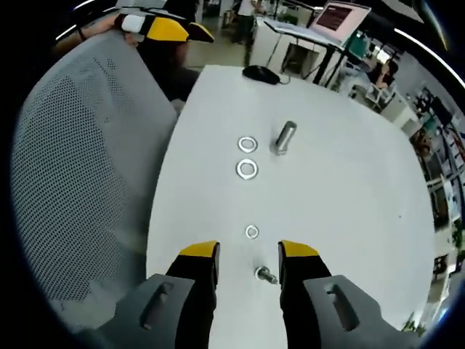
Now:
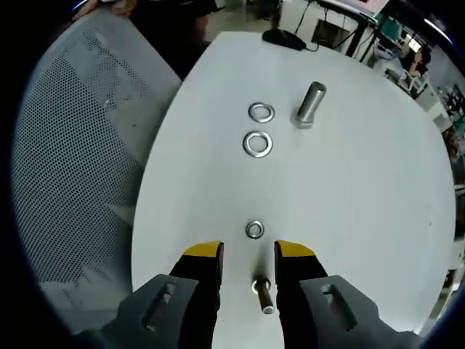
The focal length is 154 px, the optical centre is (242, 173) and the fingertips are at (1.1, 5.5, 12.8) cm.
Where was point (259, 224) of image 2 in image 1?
[255, 228]
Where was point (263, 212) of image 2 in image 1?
[256, 219]
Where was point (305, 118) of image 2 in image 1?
[281, 147]
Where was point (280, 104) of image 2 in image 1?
[261, 135]
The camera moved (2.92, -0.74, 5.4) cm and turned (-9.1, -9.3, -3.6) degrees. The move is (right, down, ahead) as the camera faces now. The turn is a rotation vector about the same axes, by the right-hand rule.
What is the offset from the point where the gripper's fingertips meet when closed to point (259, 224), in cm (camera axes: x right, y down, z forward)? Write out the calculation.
In image 1: (255, 228)
Lens distortion: too large to triangulate
Depth ≈ 15.3 cm
Right of the camera ≈ 1.8 cm
Down from the camera ≈ 5.2 cm
Offset = (right, down, depth) - fingertips = (1.8, 5.2, 15.3) - (1.1, 5.5, 12.8) = (0.7, -0.3, 2.5) cm
If I closed now, would that point be between the fingertips? no
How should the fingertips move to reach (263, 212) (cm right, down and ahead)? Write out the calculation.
In image 1: (256, 219)
Lens distortion: small
Corrected for the turn = (256, 219) rotated by (9.1, 9.3, 3.6) degrees = (279, 196)
Disparity in x = 279 - 263 = 16 px
Pixels from centre = 279 - 242 = 37 px
Depth = (focal length · move right - pixels from centre · move ahead) / disparity = (154 · 2.92 - 37 · 5.4) / 16 = (449.68 - 199.8) / 16 = 249.88 / 16 = 15.6 cm
Right of the camera = (x - centre x) · depth / focal length = (263 - 242) · 15.6 / 154 = 2.1 cm
Down from the camera = (y - centre y) · depth / focal length = (212 - 173) · 15.6 / 154 = 4.0 cm
Offset = (right, down, depth) - fingertips = (2.1, 4.0, 15.6) - (1.1, 5.5, 12.8) = (1.0, -1.5, 2.8) cm
If I closed now, would that point be between the fingertips? no
